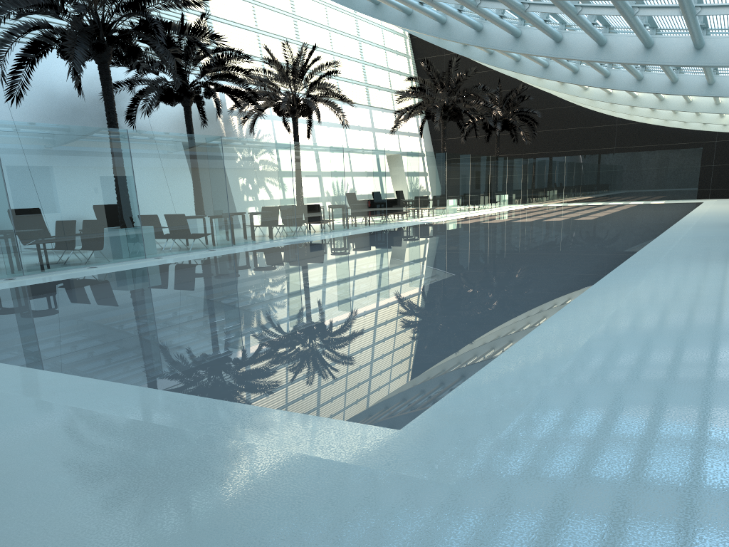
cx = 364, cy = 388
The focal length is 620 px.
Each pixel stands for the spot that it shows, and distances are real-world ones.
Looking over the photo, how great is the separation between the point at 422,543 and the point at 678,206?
100 feet

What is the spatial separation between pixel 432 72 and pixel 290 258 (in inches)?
744

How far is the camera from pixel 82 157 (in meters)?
12.1

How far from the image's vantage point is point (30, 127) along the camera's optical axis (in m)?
11.1

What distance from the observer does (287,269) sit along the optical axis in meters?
11.0

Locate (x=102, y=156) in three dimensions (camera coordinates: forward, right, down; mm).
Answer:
(12466, -5255, -4672)

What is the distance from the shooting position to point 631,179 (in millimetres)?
34739

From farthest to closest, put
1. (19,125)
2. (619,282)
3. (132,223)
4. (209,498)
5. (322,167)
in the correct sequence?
(322,167) → (132,223) → (19,125) → (619,282) → (209,498)

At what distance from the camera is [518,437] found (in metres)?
3.18

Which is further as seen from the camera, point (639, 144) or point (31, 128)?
point (639, 144)

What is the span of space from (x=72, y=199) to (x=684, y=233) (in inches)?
521

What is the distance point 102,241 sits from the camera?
12.7 metres

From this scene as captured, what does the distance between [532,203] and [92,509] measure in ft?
127

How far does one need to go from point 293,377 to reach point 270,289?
4.53 m

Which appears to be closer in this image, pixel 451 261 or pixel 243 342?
pixel 243 342

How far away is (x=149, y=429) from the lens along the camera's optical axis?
352 centimetres

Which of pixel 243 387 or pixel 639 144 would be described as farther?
pixel 639 144

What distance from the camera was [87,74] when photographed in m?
19.6

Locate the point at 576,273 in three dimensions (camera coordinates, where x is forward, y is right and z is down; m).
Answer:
(9.05, 3.09, -1.68)

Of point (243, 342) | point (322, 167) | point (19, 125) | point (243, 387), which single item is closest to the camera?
point (243, 387)

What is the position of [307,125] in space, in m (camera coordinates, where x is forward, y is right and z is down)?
(26.33, -2.40, -11.17)

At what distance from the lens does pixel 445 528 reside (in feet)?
7.77

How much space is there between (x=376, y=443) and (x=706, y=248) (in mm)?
10216
